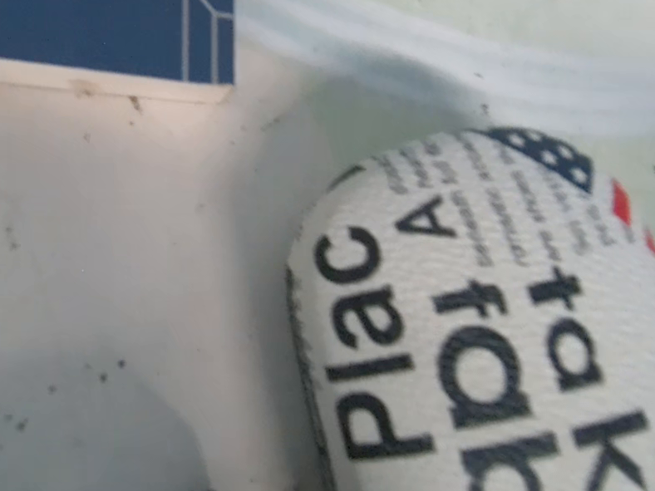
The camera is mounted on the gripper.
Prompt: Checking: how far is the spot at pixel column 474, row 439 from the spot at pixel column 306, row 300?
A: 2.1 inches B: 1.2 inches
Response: B

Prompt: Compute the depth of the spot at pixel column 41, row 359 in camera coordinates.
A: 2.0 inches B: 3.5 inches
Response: B

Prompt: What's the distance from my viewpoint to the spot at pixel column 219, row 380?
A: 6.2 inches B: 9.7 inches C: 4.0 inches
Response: C

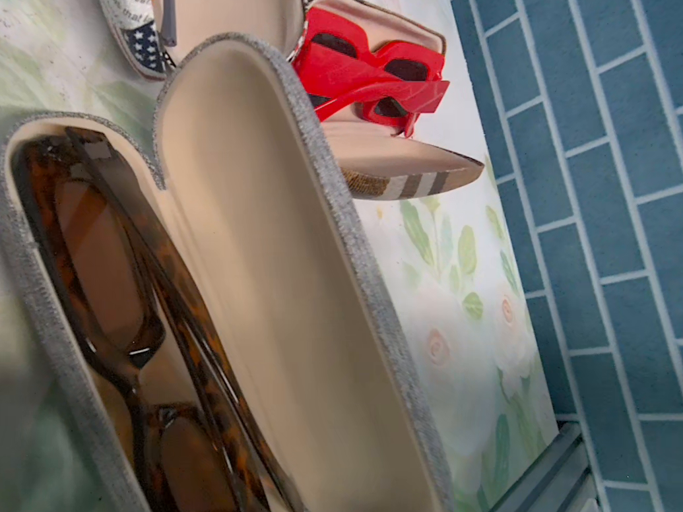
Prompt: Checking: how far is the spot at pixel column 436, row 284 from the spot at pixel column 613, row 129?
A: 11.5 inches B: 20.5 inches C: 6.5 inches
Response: A

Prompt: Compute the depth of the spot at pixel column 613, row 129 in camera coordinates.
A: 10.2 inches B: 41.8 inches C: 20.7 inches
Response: C

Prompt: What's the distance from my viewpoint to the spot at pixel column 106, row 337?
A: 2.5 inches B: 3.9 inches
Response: B

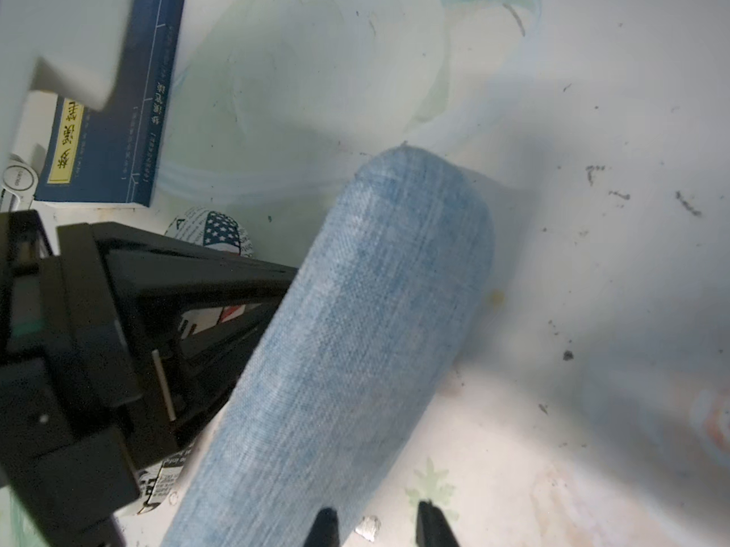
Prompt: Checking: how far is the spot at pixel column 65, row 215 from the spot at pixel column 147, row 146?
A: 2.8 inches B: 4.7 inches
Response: B

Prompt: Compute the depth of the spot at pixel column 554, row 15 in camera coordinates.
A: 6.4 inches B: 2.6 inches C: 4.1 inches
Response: A

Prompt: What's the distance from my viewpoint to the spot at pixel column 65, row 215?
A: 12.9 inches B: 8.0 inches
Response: A

